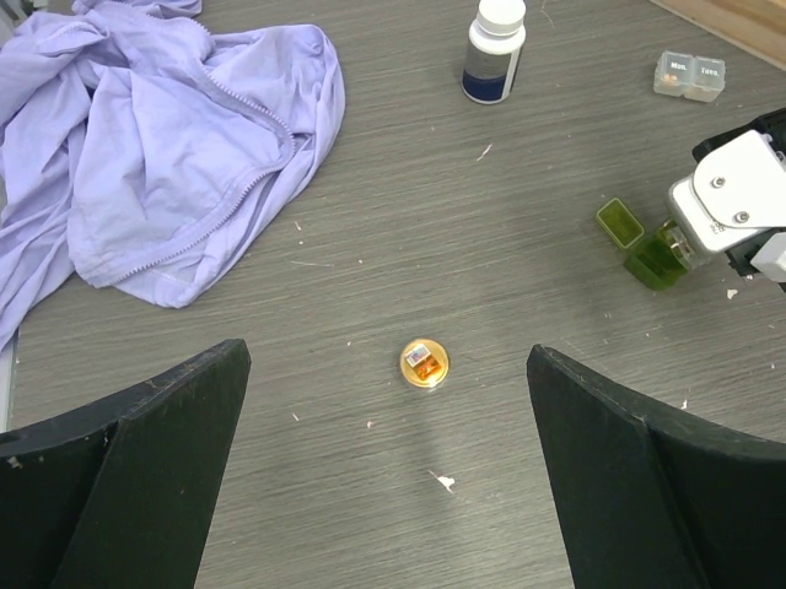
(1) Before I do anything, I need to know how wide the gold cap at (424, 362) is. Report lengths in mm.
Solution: 37
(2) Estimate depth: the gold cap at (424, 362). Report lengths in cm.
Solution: 36.2
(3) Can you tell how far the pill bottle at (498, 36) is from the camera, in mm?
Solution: 405
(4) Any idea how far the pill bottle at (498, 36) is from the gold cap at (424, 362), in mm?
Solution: 282
